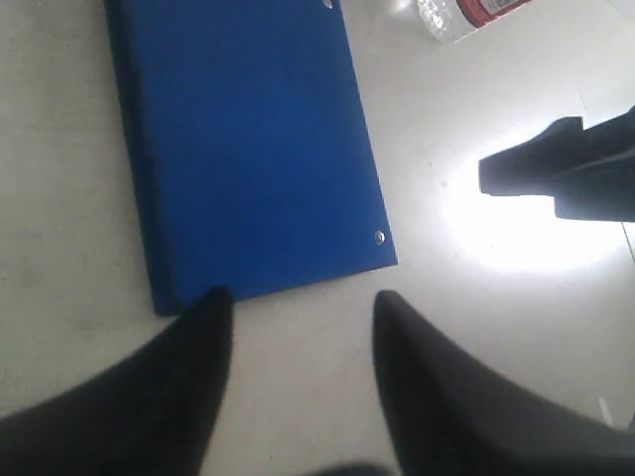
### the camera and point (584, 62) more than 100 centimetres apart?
No

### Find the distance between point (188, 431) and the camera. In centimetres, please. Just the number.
7.8

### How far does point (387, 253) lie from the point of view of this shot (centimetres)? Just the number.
30.1

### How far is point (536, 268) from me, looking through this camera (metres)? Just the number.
0.480

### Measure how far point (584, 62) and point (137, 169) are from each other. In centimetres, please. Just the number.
80.1

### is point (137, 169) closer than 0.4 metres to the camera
Yes

